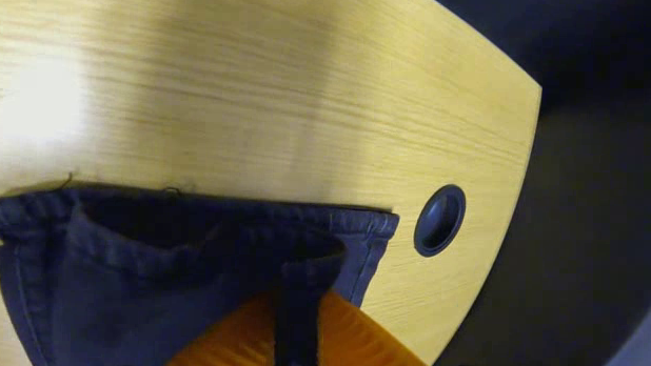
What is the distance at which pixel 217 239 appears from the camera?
15.7 centimetres

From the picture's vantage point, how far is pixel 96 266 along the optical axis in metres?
0.124

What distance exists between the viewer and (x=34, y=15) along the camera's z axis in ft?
0.276

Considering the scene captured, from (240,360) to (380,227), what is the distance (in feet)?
0.529

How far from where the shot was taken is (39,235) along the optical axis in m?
0.110

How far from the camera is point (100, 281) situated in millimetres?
126

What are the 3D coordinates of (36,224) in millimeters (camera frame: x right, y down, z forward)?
(-127, 25, 108)

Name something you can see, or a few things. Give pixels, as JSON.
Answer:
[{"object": "wooden table", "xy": [54, 32]}]

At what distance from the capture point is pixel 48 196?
110 mm

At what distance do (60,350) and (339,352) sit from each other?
148mm

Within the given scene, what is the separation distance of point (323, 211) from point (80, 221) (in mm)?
132

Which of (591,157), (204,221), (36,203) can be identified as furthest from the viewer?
(591,157)

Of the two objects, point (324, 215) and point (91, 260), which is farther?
point (324, 215)

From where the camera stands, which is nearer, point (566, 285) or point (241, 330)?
point (241, 330)

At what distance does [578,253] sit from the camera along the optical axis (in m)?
0.316

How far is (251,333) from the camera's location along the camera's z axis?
111 mm

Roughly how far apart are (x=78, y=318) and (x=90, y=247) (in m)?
0.047

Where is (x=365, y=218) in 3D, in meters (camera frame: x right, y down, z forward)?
(0.026, 0.027, 0.222)
